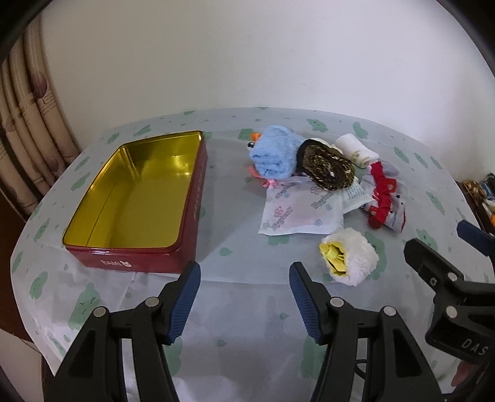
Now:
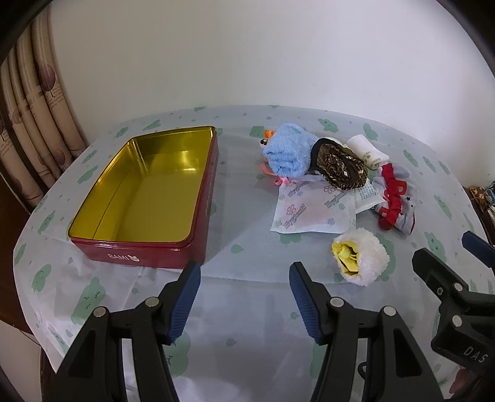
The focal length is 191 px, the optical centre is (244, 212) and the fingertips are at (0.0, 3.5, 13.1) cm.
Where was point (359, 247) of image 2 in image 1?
[346, 247]
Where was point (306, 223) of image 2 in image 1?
[293, 224]
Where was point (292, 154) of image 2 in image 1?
[277, 156]
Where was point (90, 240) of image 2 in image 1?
[84, 247]
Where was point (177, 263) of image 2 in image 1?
[167, 267]
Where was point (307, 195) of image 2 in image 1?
[294, 197]
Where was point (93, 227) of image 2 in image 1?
[86, 234]
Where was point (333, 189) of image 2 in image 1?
[320, 190]
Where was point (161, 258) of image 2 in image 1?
[152, 264]
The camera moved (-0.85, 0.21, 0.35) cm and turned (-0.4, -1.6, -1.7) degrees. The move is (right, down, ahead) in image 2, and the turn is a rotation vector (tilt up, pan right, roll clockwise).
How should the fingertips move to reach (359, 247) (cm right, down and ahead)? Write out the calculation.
Same point in image 1: (346, 247)
Lens distortion: too large to triangulate
Depth ~ 15.0 cm
Right of the camera ~ 10.5 cm
Down from the camera ~ 3.2 cm
Offset = (right, down, depth) - fingertips = (10.5, 3.2, 15.0) - (0.0, 3.5, 13.1) = (10.5, -0.3, 1.9) cm
Is that point where the fingertips would close? no
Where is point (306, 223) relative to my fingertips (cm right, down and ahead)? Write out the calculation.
Same point in image 1: (293, 224)
Lens distortion: small
Without the rotation = (293, 224) rotated by (0.4, 1.6, 1.7) degrees = (298, 224)
Parallax in x = 298 - 306 = -8 px, too small to triangulate
Depth ~ 20.4 cm
Right of the camera ~ 6.8 cm
Down from the camera ~ 1.2 cm
Offset = (right, down, depth) - fingertips = (6.8, 1.2, 20.4) - (0.0, 3.5, 13.1) = (6.8, -2.3, 7.3) cm
Is that point where the fingertips would close? no
